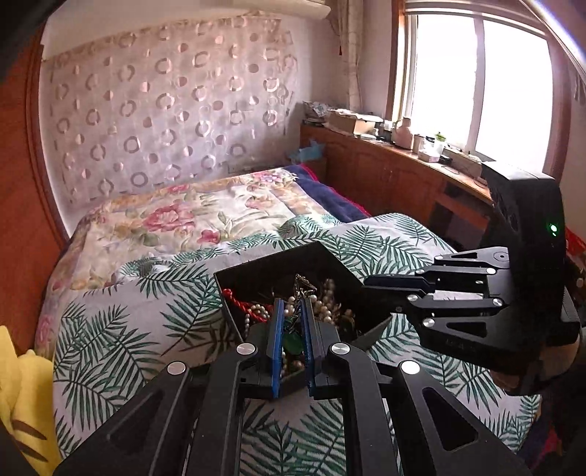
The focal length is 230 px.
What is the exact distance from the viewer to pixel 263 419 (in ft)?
0.507

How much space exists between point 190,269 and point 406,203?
137.9 centimetres

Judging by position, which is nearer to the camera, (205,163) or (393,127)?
(393,127)

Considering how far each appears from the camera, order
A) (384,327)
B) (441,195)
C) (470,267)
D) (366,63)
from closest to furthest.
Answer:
1. (470,267)
2. (384,327)
3. (441,195)
4. (366,63)

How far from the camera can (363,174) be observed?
1552mm

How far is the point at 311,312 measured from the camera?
10.7cm

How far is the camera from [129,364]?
0.172 metres

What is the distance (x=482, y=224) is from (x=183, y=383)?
4.396 ft

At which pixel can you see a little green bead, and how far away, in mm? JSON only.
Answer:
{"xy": [290, 344], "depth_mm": 195}

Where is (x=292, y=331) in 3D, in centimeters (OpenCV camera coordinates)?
(-0.1, 7.8, 20.3)

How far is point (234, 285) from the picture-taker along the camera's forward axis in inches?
9.05

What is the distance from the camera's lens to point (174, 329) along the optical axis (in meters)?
0.218

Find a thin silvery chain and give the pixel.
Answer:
[303, 283]

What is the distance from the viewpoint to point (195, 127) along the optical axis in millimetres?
1569

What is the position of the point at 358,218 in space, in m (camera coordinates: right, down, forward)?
(0.292, -0.135, 0.964)

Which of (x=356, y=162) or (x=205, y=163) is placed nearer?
(x=356, y=162)

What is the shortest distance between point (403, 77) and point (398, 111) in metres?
0.335

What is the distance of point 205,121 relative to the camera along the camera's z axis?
1573 mm

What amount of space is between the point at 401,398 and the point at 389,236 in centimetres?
36.0
